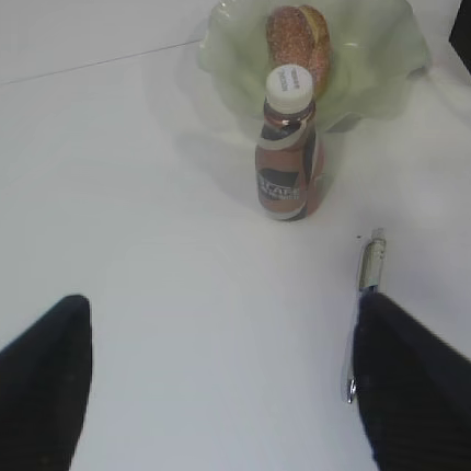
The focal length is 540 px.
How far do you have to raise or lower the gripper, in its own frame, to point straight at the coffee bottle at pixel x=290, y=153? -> Down: 4.6 centimeters.
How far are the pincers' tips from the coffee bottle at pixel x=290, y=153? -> Roughly 29.4 centimeters.
